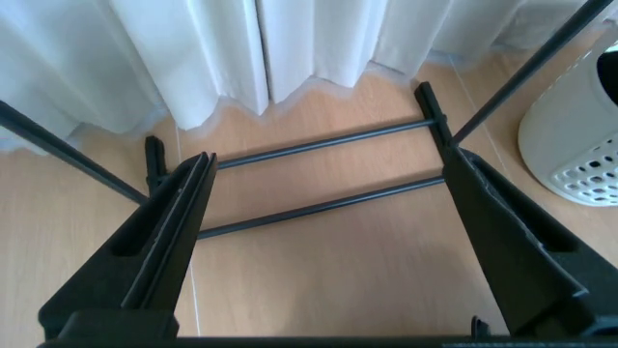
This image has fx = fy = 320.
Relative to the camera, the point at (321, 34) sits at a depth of 736 mm.
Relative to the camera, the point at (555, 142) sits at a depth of 702 mm.
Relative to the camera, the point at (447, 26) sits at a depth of 857 mm.
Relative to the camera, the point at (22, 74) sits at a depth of 648 mm.
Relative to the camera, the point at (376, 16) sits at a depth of 721 mm.
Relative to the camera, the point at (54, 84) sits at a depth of 680 mm.
